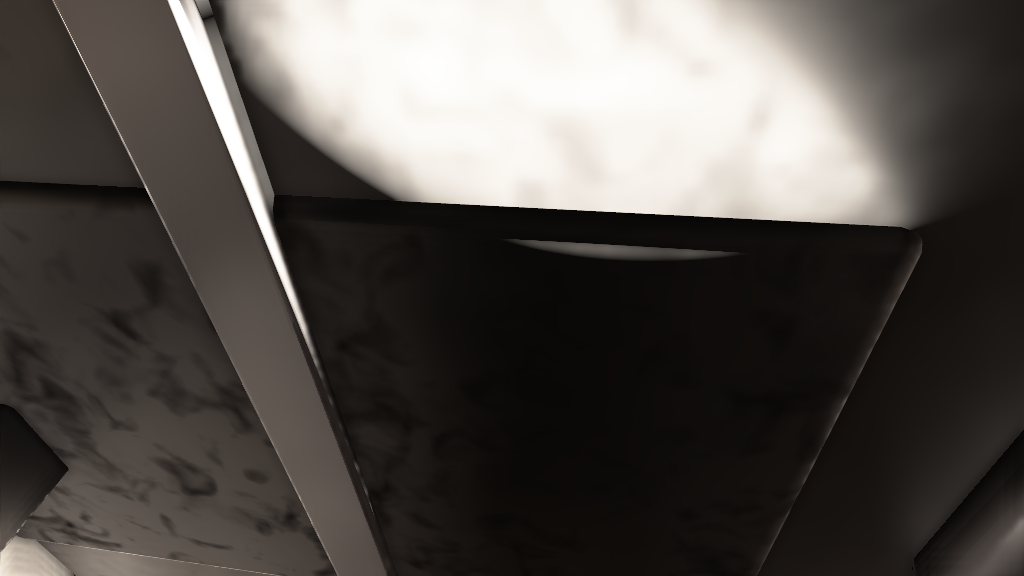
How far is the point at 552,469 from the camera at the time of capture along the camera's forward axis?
26.2 cm

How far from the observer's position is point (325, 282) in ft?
0.684

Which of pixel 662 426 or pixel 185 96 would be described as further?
pixel 662 426

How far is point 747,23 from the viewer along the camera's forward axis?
14.0 centimetres

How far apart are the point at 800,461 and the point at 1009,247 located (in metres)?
0.107

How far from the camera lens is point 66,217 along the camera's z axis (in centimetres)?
20.7

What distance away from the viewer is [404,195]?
7.31 inches

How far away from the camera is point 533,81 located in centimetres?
15.6

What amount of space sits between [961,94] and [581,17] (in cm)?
9.4

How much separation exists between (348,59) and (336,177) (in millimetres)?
39

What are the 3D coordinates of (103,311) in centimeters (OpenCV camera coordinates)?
(-16.4, 0.9, 23.8)

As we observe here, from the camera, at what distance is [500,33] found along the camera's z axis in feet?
0.491

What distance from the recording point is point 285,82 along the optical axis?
6.58 inches

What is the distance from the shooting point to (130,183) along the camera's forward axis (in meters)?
0.199

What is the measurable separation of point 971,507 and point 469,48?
258 millimetres

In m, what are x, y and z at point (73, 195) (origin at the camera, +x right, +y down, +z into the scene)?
(-0.151, -0.032, 0.203)

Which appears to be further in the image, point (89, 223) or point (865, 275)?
point (89, 223)

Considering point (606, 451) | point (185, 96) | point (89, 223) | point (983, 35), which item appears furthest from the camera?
point (606, 451)

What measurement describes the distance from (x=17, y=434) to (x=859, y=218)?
1.270 ft

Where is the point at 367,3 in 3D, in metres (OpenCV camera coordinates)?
(-0.037, -0.072, 0.150)

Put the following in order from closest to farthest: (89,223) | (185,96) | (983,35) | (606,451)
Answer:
(983,35) → (185,96) → (89,223) → (606,451)

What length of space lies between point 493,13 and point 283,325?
0.136 m

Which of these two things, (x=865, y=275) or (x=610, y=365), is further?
(x=610, y=365)
